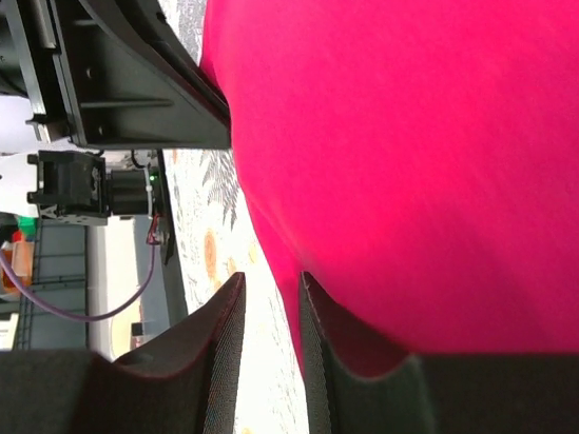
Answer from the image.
> Please tell me the depth of the point at (x=154, y=397) as seen from the camera. (Unit: meters)
I'd say 0.046 m.
> Please tell me the depth of the point at (x=427, y=230) as seen from the camera. (Unit: meters)
I'd say 0.099 m.
> Please tell me the depth of the point at (x=427, y=130) as seen from the camera. (Unit: meters)
I'd say 0.095 m.
> Please tell me the depth of the point at (x=364, y=431) as seen from the camera. (Unit: meters)
I'd say 0.054 m.
> Please tell me the depth of the point at (x=208, y=155) as seen from the camera. (Unit: meters)
I'd say 0.315 m.
> Please tell me the depth of the point at (x=68, y=264) as seen from the camera. (Unit: meters)
I'd say 2.208 m.
> What's the camera depth reading for the point at (x=567, y=32), in meters?
It's 0.072 m away.
> what's the real distance the point at (x=567, y=32) to the point at (x=427, y=130)
(Unit: meters)
Close to 0.031 m.
